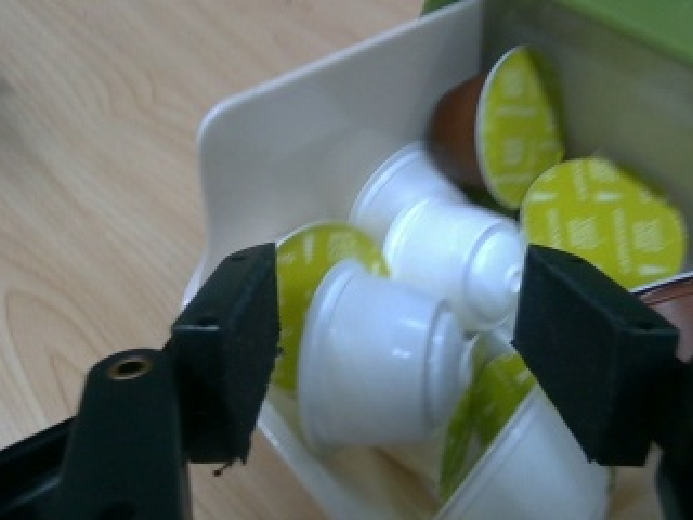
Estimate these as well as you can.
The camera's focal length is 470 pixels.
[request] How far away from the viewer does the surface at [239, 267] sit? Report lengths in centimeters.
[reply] roughly 8.8 centimeters
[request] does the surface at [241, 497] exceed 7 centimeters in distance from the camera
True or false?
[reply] true
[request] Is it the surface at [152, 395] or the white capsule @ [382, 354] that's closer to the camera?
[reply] the surface at [152, 395]
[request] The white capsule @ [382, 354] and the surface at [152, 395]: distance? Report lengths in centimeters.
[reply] roughly 6.6 centimeters
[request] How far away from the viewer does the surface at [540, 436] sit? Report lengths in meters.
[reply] roughly 0.118 meters
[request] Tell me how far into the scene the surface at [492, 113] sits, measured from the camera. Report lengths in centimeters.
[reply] roughly 14.8 centimeters
